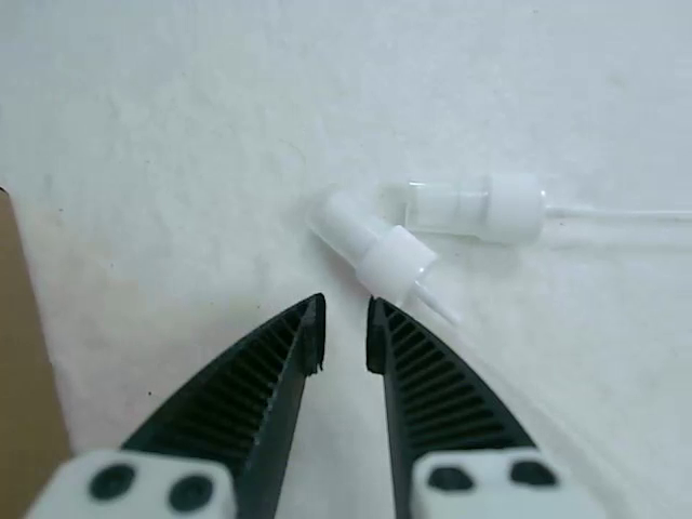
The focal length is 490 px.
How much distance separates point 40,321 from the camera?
0.576 feet

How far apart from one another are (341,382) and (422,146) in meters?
0.09

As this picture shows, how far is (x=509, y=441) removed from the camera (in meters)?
0.09

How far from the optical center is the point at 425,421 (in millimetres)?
92

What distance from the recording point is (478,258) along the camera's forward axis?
168 millimetres

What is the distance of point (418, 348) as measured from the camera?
4.51 inches

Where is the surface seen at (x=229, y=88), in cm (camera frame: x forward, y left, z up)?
(19.7, 5.1, 6.9)

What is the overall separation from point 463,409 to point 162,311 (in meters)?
0.12

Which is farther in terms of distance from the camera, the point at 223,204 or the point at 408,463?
the point at 223,204

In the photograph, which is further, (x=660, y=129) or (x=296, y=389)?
(x=660, y=129)

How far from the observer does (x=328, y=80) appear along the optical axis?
194 millimetres

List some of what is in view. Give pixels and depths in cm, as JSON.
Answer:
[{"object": "white table", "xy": [162, 131], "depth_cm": 19.4}]

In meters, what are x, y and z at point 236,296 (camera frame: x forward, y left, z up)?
(0.172, 0.042, -0.013)

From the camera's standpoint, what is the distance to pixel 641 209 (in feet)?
0.55

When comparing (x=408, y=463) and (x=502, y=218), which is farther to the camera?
(x=502, y=218)

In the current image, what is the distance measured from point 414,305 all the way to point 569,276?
0.05 m

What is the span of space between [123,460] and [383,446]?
0.308ft

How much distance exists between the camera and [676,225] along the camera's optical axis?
0.17m
